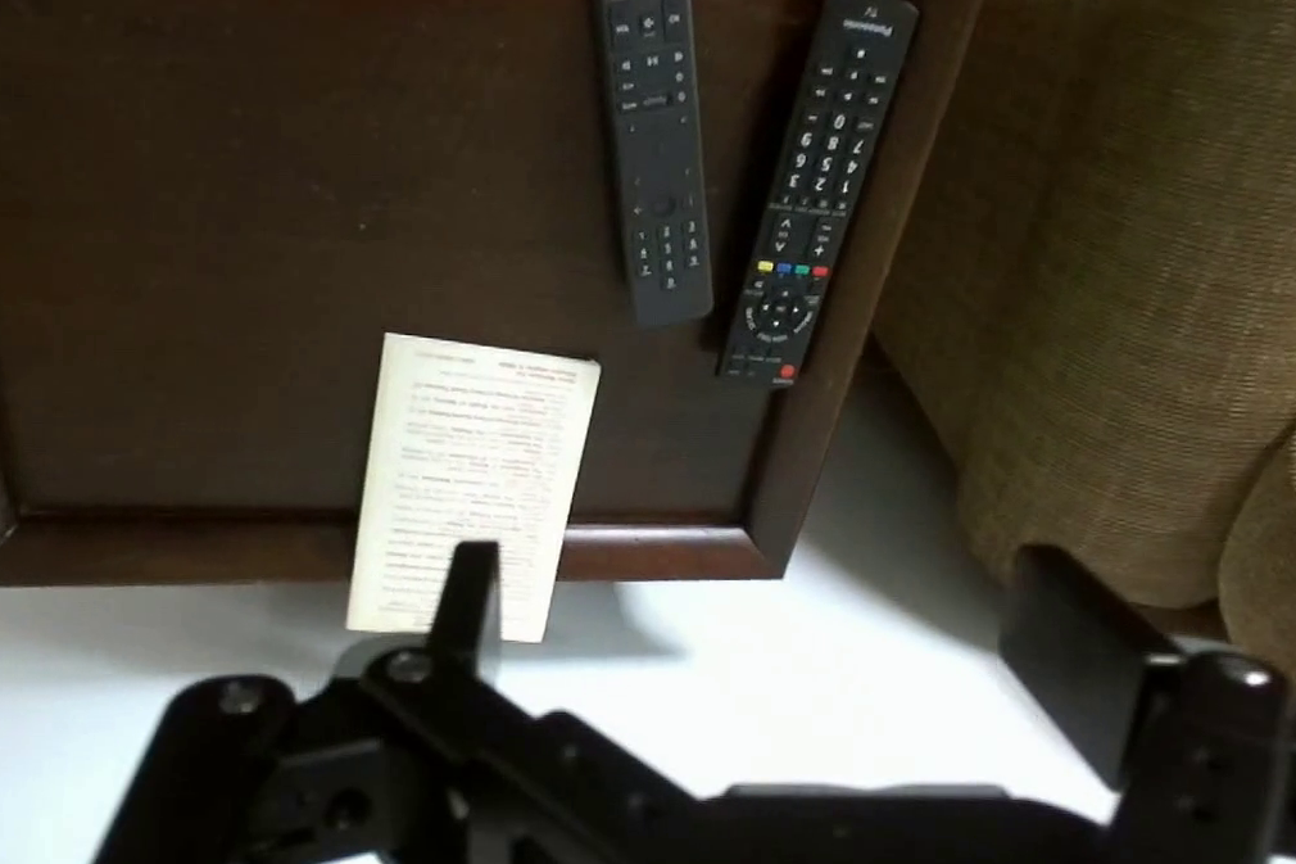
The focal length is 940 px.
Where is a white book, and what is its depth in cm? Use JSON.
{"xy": [470, 473], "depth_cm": 55.5}
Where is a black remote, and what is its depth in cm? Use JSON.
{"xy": [660, 164], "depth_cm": 46.9}
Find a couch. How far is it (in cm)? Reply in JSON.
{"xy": [1131, 319], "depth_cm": 58.2}
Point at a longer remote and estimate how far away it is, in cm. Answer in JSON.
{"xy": [821, 189], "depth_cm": 48.5}
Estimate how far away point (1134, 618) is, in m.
0.130
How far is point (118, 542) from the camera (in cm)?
55.4
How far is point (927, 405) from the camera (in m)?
0.889
